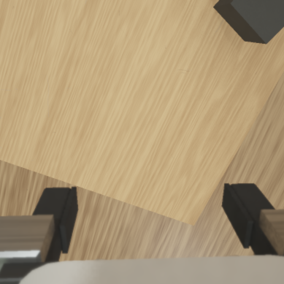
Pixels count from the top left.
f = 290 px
**Can you tell how far the cube @ (x=262, y=1) is from the camera?**
7.3 in

**i need the depth for the spot at pixel (x=221, y=69)**
9.3 in

**i need the depth for the spot at pixel (x=119, y=178)**
10.5 in

**Between the spot at pixel (x=119, y=178) and the cube @ (x=262, y=1), what's the distance?**
7.0 in

**If I'm looking through this camera, how far away is the spot at pixel (x=146, y=105)?**
9.6 in

